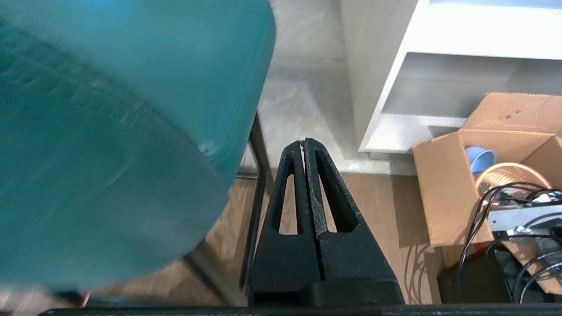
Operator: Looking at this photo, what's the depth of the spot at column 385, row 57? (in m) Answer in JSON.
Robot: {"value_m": 0.684}
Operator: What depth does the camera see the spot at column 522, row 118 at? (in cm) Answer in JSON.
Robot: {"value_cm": 68.0}
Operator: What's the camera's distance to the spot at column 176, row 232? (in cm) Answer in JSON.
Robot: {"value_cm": 19.2}
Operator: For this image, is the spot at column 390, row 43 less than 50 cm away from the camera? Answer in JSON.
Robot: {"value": false}
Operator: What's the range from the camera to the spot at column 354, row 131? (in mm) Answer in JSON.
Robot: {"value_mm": 1030}
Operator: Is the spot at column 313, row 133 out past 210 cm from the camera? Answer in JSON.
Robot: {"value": false}
